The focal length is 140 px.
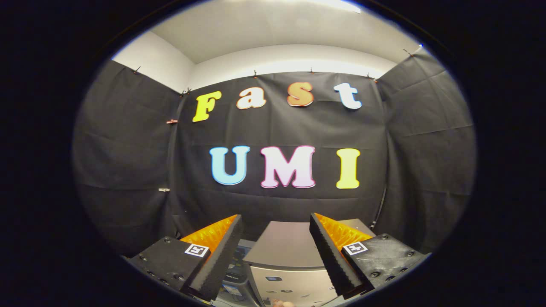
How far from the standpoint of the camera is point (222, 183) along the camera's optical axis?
3.110 ft

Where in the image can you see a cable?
(379, 210)

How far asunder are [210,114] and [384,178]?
4.921 feet

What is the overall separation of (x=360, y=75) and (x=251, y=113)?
1106 mm

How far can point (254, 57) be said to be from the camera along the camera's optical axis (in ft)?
3.804

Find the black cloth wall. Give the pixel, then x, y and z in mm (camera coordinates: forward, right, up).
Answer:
(277, 127), at (936, 6, 247)

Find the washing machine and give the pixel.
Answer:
[290, 276]

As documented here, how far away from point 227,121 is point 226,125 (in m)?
0.033

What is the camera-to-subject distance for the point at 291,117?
926 mm

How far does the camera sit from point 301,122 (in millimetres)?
911

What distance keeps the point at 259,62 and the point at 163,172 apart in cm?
156.7

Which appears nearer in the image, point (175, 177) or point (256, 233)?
point (256, 233)

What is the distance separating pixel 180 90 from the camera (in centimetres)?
121.9

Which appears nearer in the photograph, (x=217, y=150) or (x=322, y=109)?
(x=322, y=109)

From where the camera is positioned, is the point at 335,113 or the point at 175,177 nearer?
the point at 335,113

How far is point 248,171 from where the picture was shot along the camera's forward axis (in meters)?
0.933

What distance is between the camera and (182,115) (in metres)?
1.100

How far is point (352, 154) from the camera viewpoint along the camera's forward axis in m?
0.832

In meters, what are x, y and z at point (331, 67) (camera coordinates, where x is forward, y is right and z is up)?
(0.976, 0.522, 1.008)

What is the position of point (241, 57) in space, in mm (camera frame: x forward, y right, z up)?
(1197, -418, 1398)
